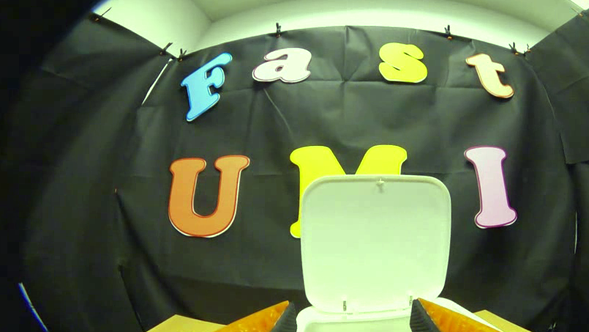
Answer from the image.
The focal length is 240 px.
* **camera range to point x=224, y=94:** 79.6 cm
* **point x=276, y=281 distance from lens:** 56.6 cm
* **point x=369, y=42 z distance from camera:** 76.7 cm
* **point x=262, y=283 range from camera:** 57.0 cm
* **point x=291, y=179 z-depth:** 65.4 cm
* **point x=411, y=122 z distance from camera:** 65.0 cm
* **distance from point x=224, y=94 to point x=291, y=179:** 44.6 cm
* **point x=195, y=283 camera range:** 59.9 cm
